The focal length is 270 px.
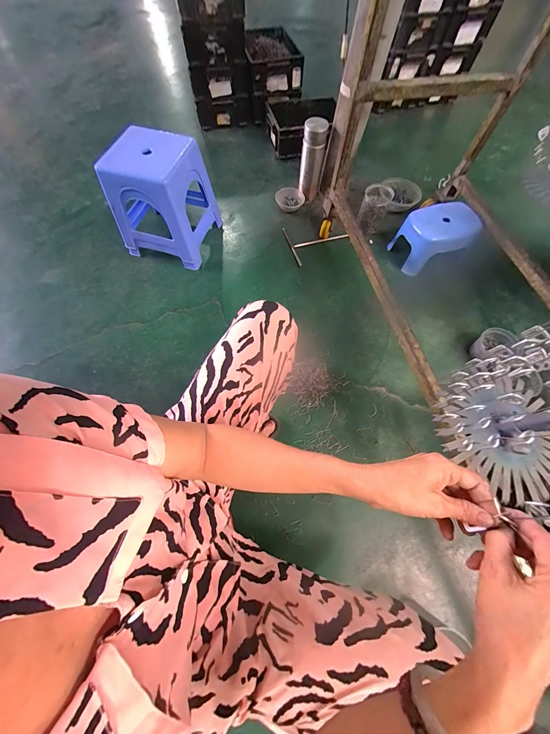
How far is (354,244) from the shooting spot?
84.2 cm

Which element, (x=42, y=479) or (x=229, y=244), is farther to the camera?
(x=229, y=244)

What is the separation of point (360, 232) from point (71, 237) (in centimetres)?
98.5

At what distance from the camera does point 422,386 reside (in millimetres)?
638

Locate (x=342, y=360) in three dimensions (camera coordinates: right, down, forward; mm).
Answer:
(212, -22, 838)

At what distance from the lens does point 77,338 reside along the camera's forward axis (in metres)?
0.820

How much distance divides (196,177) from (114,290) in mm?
443

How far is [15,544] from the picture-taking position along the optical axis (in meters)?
0.140

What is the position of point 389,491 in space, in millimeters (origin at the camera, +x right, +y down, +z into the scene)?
(113, 123, 265)

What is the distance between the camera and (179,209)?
0.808m

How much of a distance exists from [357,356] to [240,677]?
2.371 feet

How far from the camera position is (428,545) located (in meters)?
0.627

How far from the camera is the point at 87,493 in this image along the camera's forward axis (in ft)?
0.600

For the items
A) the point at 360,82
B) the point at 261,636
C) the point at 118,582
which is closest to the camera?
the point at 118,582

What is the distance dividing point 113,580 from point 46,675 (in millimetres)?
49

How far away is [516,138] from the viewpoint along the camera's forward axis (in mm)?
1412

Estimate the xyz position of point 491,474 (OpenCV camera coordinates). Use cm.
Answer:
(30.5, 15.1, 37.8)

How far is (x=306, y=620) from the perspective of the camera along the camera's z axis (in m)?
0.376

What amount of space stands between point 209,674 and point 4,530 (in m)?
0.352

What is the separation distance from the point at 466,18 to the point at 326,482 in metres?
2.277

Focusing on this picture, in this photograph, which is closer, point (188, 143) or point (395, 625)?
point (395, 625)

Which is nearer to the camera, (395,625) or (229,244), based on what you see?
(395,625)

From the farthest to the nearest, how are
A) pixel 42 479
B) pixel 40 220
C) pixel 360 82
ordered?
pixel 40 220
pixel 360 82
pixel 42 479
